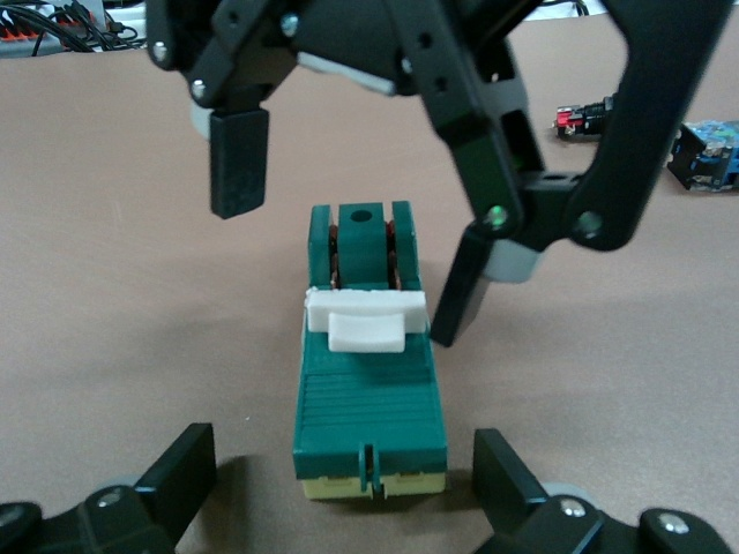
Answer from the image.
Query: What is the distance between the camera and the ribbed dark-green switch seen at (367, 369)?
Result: 0.141 metres
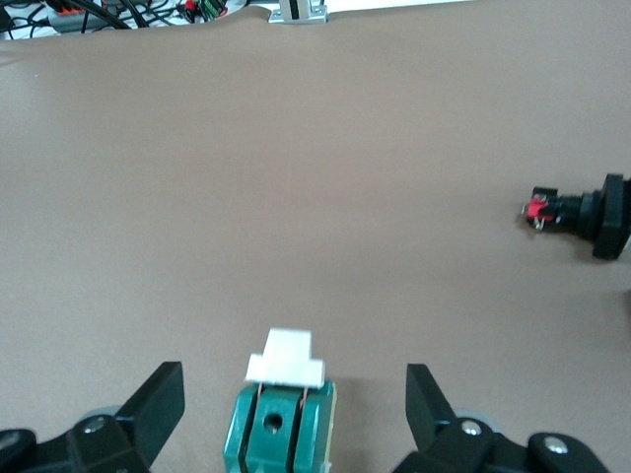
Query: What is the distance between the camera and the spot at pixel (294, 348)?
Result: 0.194 metres
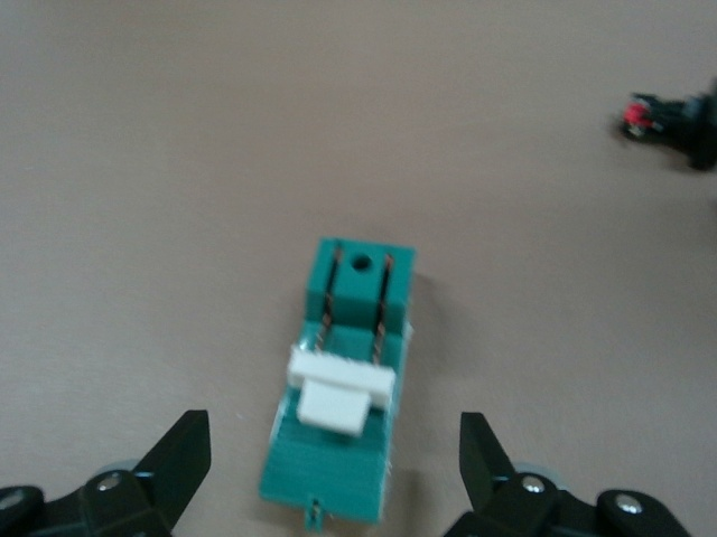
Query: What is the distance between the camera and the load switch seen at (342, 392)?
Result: 0.154 metres
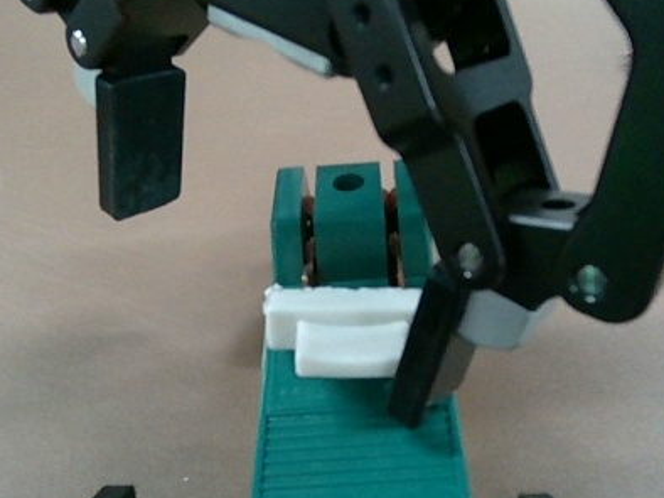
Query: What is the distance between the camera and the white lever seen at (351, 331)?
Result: 0.139 metres
